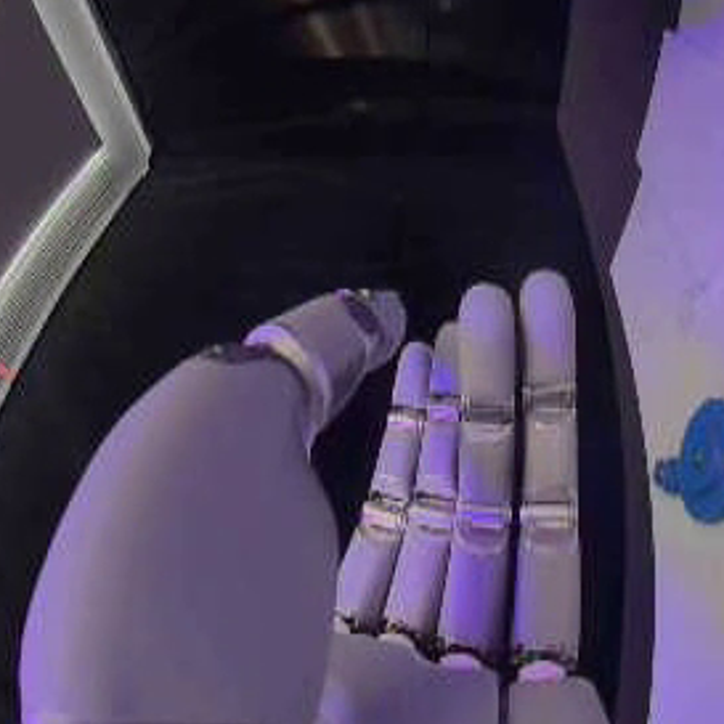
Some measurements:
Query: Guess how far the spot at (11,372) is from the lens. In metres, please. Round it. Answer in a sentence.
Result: The distance between the lens and the spot at (11,372) is 0.9 meters.
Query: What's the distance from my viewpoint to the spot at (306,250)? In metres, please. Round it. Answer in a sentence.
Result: Looking through the camera, the spot at (306,250) is about 1.0 meters away.
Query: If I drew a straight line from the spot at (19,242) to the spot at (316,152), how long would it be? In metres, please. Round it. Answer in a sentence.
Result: In the real scene, the spot at (19,242) and the spot at (316,152) are separated by 1.3 meters, point to point.
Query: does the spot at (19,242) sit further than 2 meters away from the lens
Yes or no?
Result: No.
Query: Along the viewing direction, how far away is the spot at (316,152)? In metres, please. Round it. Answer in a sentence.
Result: The estimated depth of the spot at (316,152) from the camera is 1.2 meters.
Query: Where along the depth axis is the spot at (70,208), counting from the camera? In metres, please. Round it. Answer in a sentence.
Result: The estimated depth of the spot at (70,208) from the camera is 1.2 meters.
